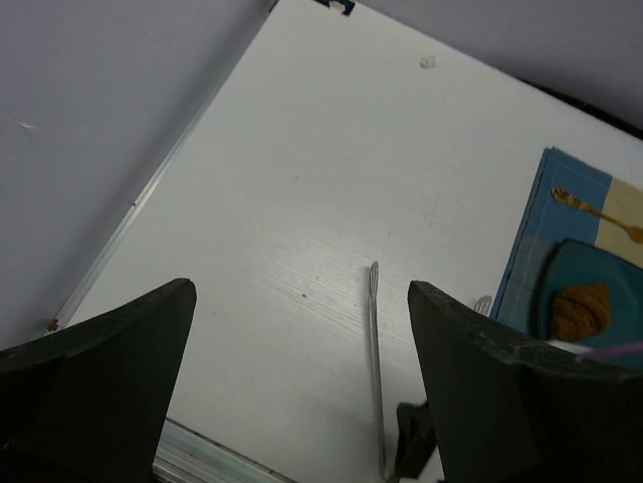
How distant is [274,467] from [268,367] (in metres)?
0.12

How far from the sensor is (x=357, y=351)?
0.52 metres

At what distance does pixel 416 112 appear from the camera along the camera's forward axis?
62.6 cm

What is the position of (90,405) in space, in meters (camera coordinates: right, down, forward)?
(-0.046, 0.033, 0.081)

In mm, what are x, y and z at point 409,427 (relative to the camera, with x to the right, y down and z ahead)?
(86, 163, 351)

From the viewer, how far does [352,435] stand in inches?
19.36

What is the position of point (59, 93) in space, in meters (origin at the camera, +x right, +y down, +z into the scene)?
(-0.241, -0.144, 0.369)

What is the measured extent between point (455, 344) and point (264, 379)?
1.412 ft

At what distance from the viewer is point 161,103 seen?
1.728 feet

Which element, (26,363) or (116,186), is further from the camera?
(116,186)

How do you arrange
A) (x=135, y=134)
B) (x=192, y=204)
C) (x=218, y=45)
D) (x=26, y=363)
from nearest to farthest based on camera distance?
(x=26, y=363) < (x=135, y=134) < (x=192, y=204) < (x=218, y=45)

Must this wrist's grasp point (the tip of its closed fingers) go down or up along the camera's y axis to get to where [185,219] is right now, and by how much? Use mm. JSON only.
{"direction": "up", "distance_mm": 52}

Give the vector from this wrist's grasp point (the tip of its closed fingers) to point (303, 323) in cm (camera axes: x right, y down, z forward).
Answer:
(-0.8, 8.6, 37.2)

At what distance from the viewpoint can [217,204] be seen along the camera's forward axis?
553 millimetres

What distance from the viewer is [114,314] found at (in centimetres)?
10.3

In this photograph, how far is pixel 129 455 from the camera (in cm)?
9.8

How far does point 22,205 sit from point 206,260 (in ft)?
0.69

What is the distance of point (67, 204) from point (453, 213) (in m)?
0.51

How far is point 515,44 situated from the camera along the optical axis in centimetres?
62.8

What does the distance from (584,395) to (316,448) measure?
1.595ft

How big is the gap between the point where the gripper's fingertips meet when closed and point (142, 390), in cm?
6.4

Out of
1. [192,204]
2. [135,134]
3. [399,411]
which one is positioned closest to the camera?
[399,411]

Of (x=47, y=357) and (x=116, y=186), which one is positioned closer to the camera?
(x=47, y=357)

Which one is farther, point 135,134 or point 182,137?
point 182,137

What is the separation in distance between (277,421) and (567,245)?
0.47 meters

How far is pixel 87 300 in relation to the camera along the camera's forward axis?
0.51 metres

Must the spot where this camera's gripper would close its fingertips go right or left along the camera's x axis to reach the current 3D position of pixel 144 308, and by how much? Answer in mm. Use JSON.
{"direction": "left", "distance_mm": 41}
